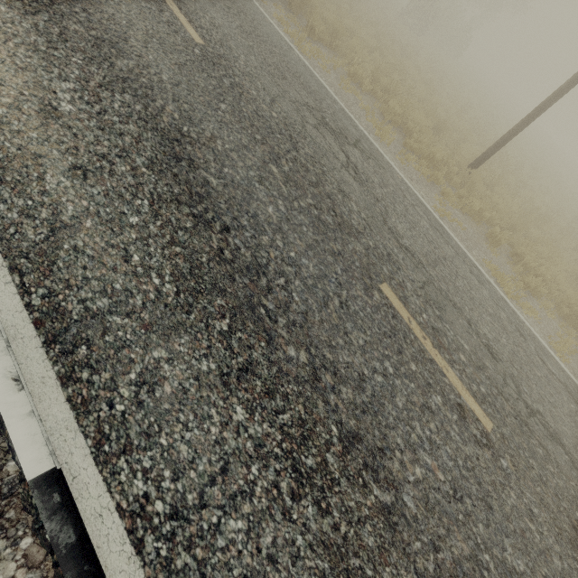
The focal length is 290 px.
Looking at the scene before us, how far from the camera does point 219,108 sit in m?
4.30

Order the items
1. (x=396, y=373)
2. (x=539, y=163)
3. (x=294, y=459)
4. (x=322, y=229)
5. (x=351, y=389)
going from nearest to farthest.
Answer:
(x=294, y=459), (x=351, y=389), (x=396, y=373), (x=322, y=229), (x=539, y=163)

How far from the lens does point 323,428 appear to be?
258cm

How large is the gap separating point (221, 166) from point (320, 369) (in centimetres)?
274

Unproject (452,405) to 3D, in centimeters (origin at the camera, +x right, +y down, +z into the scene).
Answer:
(196, 140, 347)

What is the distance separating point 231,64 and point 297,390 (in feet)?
18.7

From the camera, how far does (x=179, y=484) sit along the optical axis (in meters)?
1.94

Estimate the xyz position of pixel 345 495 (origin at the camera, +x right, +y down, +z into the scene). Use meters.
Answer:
(0.46, 1.70, 2.38)

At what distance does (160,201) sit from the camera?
2.97m

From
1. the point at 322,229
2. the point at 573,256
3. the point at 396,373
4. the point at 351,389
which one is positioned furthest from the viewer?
the point at 573,256

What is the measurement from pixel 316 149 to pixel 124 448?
5.05 meters

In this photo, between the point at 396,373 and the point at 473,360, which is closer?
the point at 396,373

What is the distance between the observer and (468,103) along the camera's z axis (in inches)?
689

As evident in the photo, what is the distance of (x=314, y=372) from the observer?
281cm

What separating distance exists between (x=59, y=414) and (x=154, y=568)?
109 centimetres

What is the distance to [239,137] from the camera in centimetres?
417

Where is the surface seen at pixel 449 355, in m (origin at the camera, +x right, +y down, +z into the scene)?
(2.19, 0.91, 3.95)

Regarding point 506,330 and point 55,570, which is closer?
point 55,570

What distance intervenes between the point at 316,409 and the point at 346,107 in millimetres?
8028

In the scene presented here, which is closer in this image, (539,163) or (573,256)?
(573,256)

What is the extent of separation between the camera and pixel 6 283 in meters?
2.06

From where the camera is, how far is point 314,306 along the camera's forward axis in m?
3.22

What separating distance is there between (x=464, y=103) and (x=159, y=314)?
2111cm
